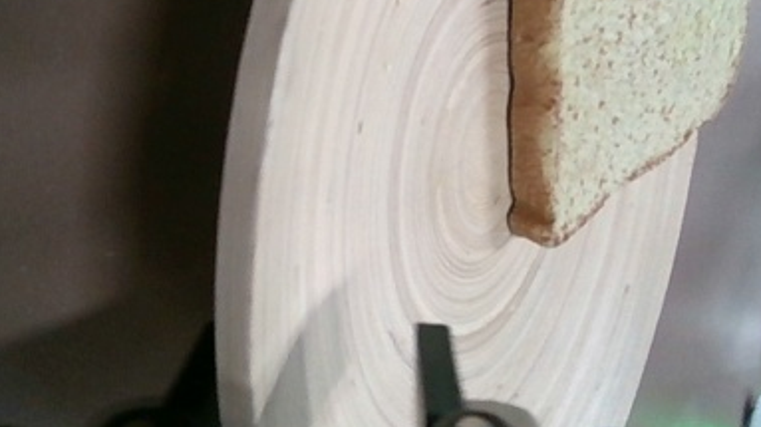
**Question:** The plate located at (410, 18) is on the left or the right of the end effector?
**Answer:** right

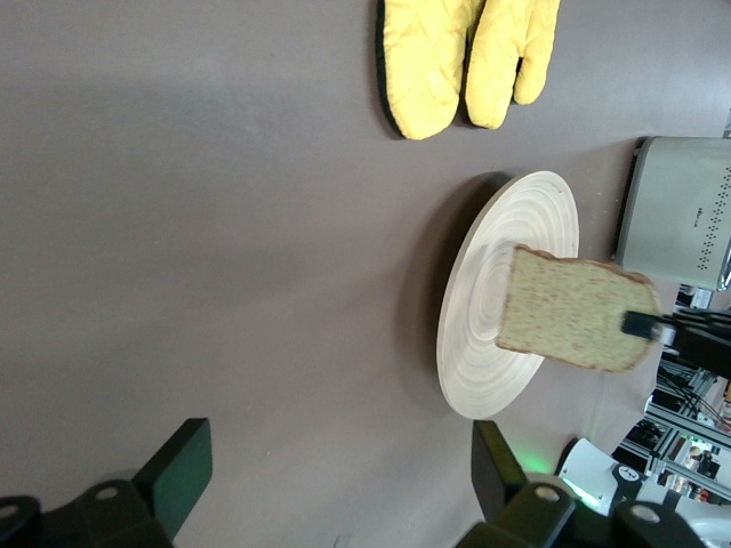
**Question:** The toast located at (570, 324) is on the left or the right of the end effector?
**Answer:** right

